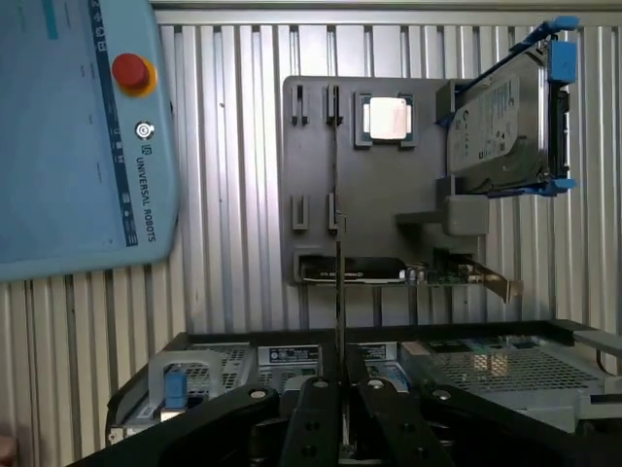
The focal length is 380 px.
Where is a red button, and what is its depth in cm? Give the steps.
Location: (130, 72)
Edges: (116, 81), (144, 63)
Apparent span = sqrt((144 - 116)^2 + (81 - 63)^2) = 33 px
Real span ≈ 2.9 cm
Distance from the camera = focal length * real span / apparent span = 380 * 2.9 / 33 = 33.4 cm
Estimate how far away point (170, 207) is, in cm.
36.1
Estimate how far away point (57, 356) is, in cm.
39.0
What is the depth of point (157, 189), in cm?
35.8
